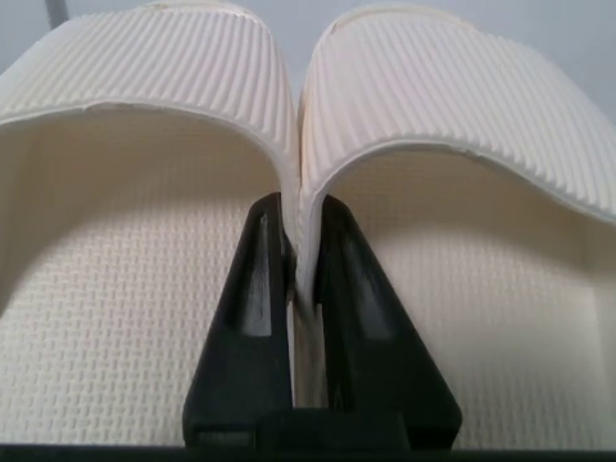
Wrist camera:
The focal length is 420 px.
Operator: Is pixel (590, 19) more remote from the camera than pixel (173, 182)?
Robot: Yes.
Operator: Give me the range from the camera to pixel (580, 25). [centimeters] Answer in a sentence.
Robot: The camera is separated from pixel (580, 25) by 36.9 cm.
Operator: Which is at less depth: pixel (485, 21) or pixel (235, 176)? Answer in a sentence.
Robot: Depth-wise, of pixel (485, 21) and pixel (235, 176), the nearer is pixel (235, 176).
Operator: How far does the camera sit from pixel (214, 225)? [centimeters] Answer in a sentence.
Robot: Pixel (214, 225) lies at roughly 23.4 cm from the camera.
Operator: What's the distance to pixel (111, 227) from the camera position? [centimeters] Answer in a sentence.
Robot: Pixel (111, 227) is at a depth of 22.3 cm.
Operator: Based on this photo, what's the distance between pixel (580, 25) and pixel (235, 176)? [centimeters] Answer in a sentence.
Robot: From pixel (580, 25) to pixel (235, 176) it is 33.1 cm.
